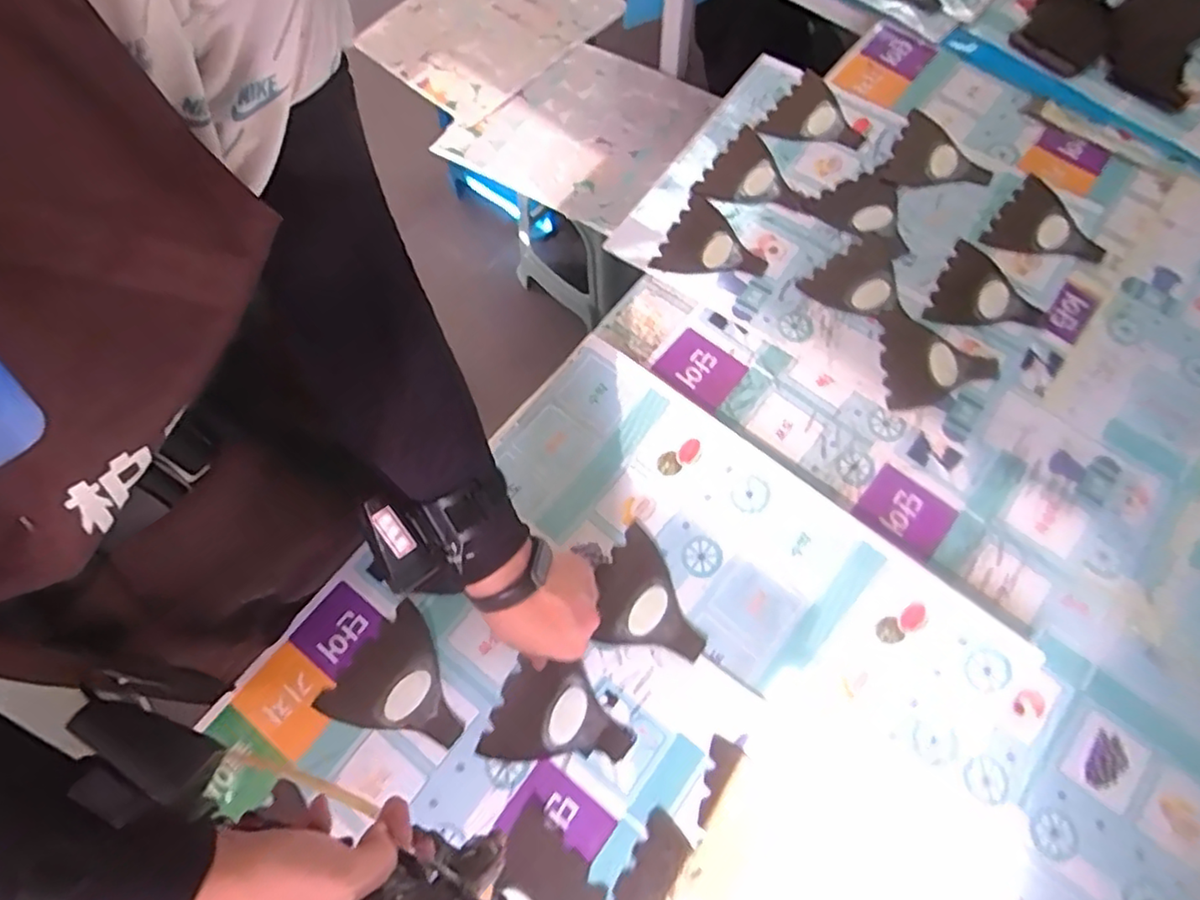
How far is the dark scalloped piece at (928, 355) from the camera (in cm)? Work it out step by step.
Edges: (880, 363), (998, 363)
Real span ≈ 12.7 cm
Apparent span = 998 - 880 = 118 px
Focal length ≈ 630 px
Depth = focal length × real span / apparent span = 630 × 12.7 / 118 = 67.8 cm
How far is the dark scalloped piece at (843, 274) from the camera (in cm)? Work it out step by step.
Edges: (809, 297), (887, 240)
Real span ≈ 11.0 cm
Apparent span = √((887 - 809)² + (297 - 240)²) = 97 px
Depth = focal length × real span / apparent span = 630 × 11.0 / 97 = 71.4 cm
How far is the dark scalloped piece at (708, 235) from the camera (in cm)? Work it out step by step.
Edges: (647, 265), (767, 264)
Real span ≈ 13.9 cm
Apparent span = √((767 - 647)² + (265 - 264)²) = 120 px
Depth = focal length × real span / apparent span = 630 × 13.9 / 120 = 73.0 cm
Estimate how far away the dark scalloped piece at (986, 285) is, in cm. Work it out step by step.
Edges: (922, 314), (1045, 314)
Real span ≈ 13.7 cm
Apparent span = 1045 - 922 = 123 px
Depth = focal length × real span / apparent span = 630 × 13.7 / 123 = 70.2 cm
